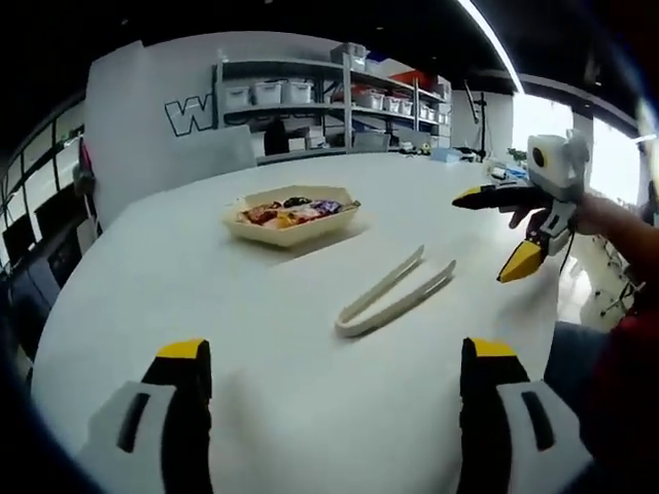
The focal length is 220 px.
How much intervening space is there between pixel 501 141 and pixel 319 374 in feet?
19.496

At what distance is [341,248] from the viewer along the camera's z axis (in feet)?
0.879

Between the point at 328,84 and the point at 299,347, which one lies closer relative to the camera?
the point at 299,347

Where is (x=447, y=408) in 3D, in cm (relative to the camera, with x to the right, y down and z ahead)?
(7.1, 10.0, 9.4)

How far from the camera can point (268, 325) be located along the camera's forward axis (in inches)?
6.44

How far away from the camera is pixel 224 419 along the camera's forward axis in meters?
0.090

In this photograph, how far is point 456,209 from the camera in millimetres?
391

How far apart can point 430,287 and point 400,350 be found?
0.266 ft

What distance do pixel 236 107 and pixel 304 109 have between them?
0.802m

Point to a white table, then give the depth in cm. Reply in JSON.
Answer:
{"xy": [257, 350], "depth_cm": 14.2}

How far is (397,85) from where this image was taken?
2629mm

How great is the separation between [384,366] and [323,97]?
332.8 centimetres

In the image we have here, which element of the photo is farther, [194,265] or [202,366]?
[194,265]

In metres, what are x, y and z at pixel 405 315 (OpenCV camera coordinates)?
(0.060, 0.057, 0.169)

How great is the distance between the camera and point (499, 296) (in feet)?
0.566

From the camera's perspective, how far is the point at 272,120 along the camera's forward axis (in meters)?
2.368

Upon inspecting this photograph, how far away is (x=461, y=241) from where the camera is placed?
276 millimetres

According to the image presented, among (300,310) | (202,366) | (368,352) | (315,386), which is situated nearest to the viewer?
(202,366)
